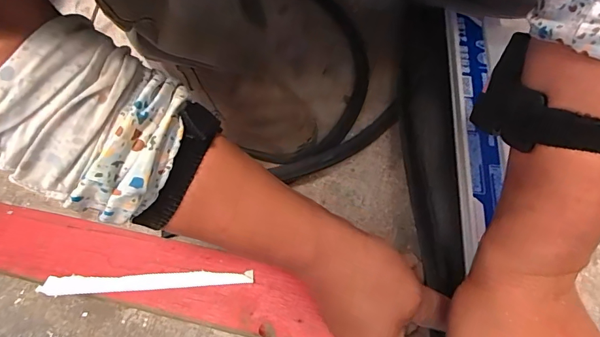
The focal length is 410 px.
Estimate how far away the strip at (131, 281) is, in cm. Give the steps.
Edges: (37, 286), (254, 280)
Real size ≈ 18.9 cm
Size in pixels = sqrt((254 - 37)^2 + (286 - 280)^2) = 217 px
Distance from the camera = focal length * real size / size in pixels = 410 * 18.9 / 217 = 35.7 cm
